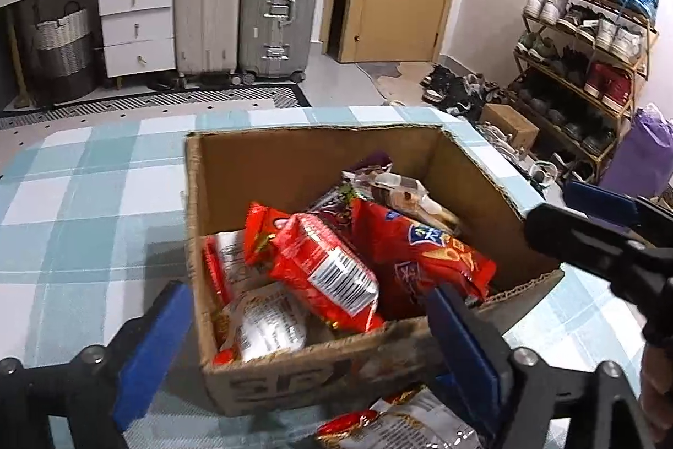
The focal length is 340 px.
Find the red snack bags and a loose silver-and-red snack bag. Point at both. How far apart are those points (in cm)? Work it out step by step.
Red snack bags: at (336, 272), depth ≈ 15.1 cm
Loose silver-and-red snack bag: at (407, 448), depth ≈ 13.2 cm
Difference across the image ≈ 10.1 cm
Depth difference = 15.1 - 13.2 = 1.9 cm
Distance = √(difference across the image² + depth difference²) = √(10.1² + 1.9²) = 10.3 cm
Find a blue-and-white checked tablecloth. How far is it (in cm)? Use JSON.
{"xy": [61, 223], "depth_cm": 26.3}
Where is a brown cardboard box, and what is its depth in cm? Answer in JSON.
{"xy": [320, 369], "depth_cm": 13.0}
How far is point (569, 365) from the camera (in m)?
0.203
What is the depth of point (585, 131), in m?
1.282
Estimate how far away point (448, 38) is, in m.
2.457
